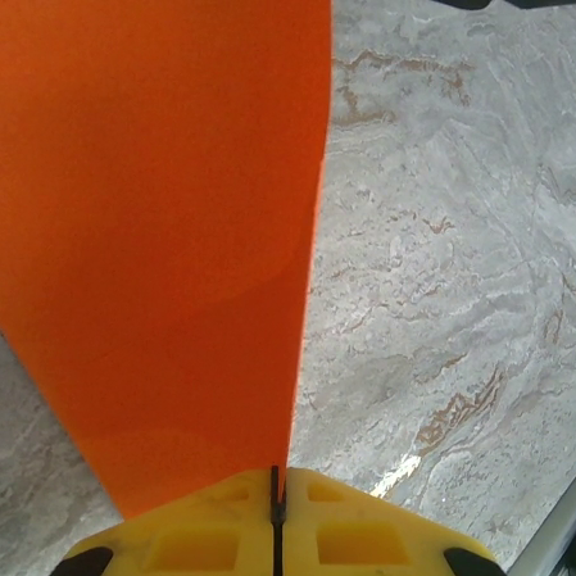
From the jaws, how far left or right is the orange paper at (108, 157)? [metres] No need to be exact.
left: 0.04
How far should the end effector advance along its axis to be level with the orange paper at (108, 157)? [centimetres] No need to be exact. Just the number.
4
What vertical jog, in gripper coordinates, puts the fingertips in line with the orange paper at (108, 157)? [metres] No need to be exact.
up: 0.06
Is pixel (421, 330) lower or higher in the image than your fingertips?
higher
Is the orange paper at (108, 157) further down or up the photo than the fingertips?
up
